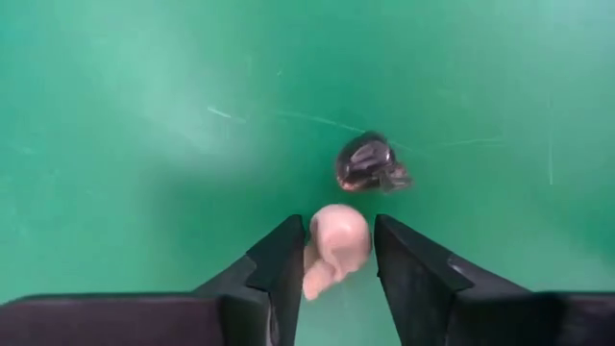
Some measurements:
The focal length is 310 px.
Q1. Range to the cream trinket near (338, 244)?
A1. 10 cm.

Q2. What distance is the black trinket near (370, 164) from the camera at?
A2. 10 cm.

Q3. To grasp the black trinket near (370, 164), what opening width is needed?
A3. 2 cm.

Q4. Between the cream trinket near (338, 244) and the black trinket near (370, 164), how far is it?
A4. 3 cm.

